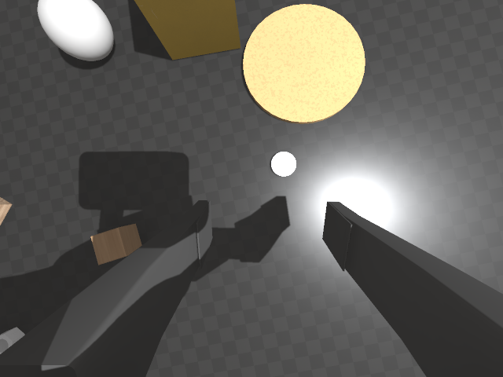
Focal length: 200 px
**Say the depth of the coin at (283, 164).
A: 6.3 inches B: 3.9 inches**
A: 6.3 inches

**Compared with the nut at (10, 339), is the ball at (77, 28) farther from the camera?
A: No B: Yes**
A: No

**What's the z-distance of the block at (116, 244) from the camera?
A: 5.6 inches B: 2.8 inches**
A: 5.6 inches

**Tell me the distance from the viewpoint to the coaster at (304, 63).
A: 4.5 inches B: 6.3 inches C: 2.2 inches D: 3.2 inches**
B: 6.3 inches

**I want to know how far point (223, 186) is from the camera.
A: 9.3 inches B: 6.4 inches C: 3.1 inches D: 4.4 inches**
B: 6.4 inches

